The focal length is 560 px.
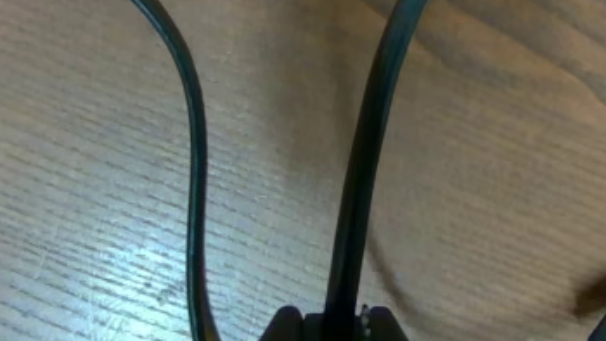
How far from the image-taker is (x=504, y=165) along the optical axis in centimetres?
19.9

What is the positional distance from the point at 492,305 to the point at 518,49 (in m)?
0.093

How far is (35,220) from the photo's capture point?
19.5cm

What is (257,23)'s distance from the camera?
19.0 cm

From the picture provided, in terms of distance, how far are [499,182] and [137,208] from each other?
0.127 meters

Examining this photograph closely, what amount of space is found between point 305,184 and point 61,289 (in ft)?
0.296

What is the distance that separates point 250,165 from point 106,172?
48mm

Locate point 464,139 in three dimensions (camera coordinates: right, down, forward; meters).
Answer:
(0.058, -0.011, 0.197)

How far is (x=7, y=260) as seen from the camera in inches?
7.71

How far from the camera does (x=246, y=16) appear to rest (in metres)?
0.190

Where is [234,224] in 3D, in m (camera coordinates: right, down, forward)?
(-0.023, 0.018, 0.198)

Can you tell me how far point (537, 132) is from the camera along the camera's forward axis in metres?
0.198

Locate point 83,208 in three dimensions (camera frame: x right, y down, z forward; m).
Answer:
(-0.074, 0.013, 0.195)

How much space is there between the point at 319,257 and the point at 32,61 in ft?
0.383

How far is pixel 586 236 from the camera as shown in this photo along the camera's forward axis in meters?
0.203

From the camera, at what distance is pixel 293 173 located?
0.196m

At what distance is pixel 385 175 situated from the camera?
0.649ft

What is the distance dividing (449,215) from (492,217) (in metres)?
0.016
